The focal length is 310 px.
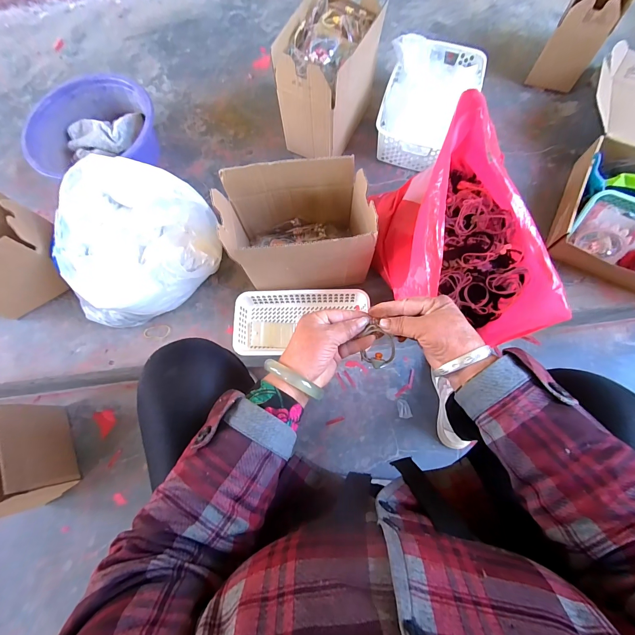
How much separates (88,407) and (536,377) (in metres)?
0.989

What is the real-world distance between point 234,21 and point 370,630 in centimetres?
130.7

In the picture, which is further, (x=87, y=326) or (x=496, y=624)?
(x=87, y=326)

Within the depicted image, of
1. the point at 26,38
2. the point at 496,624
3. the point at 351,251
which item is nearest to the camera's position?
the point at 496,624

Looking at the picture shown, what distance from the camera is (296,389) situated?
0.335 m

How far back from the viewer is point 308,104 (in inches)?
24.46

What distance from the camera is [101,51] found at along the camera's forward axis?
90.4 cm

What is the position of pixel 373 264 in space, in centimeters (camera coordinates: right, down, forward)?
(11.8, -11.1, 65.5)

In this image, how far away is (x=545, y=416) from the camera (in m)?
0.272

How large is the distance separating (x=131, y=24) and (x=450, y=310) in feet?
4.184

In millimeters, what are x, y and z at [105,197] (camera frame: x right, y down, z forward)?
(-409, -231, 601)

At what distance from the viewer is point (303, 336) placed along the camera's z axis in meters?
0.344

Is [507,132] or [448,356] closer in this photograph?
[448,356]

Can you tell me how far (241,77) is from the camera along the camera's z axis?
33.58 inches

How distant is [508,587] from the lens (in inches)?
8.11

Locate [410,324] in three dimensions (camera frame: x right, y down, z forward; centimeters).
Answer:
(10.2, 0.7, 34.2)

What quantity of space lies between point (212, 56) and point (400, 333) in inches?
39.65

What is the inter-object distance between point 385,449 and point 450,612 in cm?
59.6

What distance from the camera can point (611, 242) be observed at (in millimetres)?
583

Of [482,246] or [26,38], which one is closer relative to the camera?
[482,246]

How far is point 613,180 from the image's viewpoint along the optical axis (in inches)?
25.50

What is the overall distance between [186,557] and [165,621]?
2.25 inches

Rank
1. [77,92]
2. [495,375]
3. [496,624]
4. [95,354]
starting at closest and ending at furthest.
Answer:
[496,624] < [495,375] < [95,354] < [77,92]
